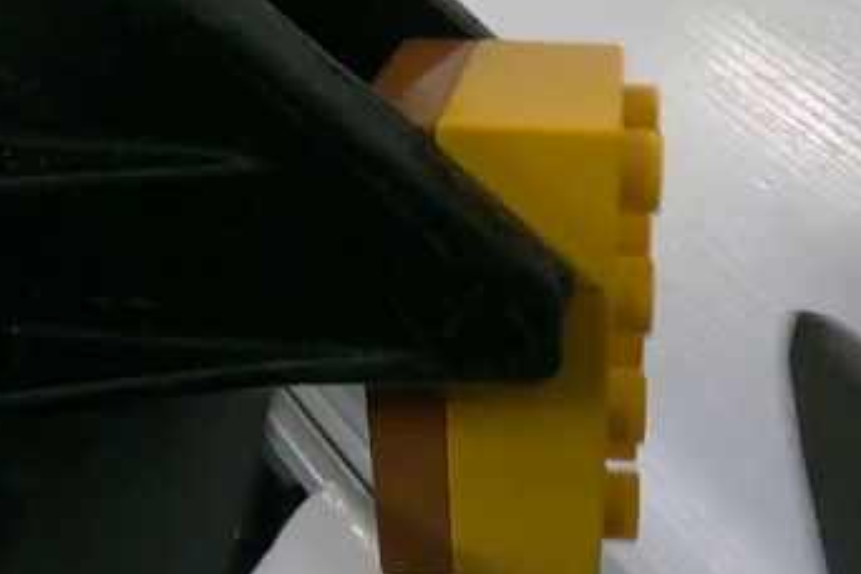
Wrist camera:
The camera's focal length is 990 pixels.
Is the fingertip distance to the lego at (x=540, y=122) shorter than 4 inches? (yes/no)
Yes.
